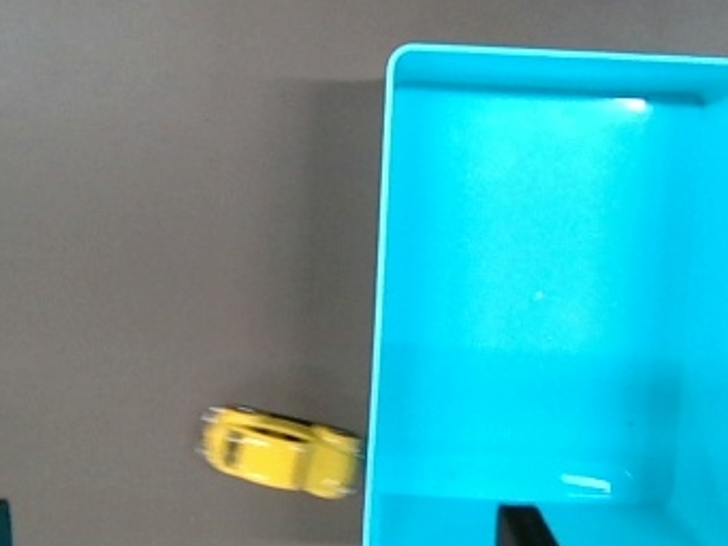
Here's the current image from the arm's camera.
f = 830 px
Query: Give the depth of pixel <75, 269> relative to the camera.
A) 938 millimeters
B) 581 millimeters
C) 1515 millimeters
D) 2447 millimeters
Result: B
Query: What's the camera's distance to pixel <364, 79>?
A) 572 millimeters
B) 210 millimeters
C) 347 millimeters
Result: A
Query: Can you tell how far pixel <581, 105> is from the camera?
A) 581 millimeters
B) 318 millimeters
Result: A
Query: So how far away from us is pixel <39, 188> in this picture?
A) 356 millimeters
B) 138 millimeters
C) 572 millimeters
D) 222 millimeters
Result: C
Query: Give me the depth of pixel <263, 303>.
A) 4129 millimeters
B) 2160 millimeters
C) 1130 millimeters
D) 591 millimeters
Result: D
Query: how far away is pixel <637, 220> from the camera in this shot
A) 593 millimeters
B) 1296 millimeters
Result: A
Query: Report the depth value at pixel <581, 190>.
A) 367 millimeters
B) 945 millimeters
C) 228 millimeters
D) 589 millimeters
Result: D
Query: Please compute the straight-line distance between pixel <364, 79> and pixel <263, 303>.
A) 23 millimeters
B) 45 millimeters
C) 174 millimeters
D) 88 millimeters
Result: C
